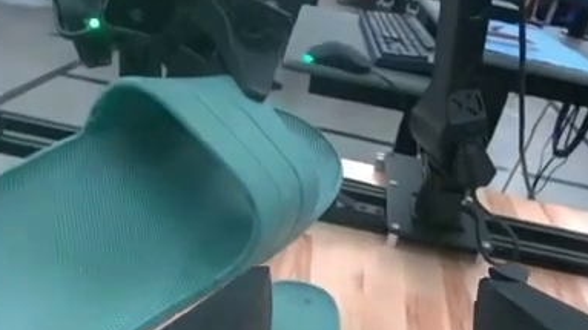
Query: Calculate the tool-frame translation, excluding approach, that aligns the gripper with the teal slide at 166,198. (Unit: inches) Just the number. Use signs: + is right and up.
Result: [-3.2, -1.0]
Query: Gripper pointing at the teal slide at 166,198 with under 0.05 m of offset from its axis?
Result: no
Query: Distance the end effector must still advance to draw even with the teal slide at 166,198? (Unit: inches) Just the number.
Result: 4.7
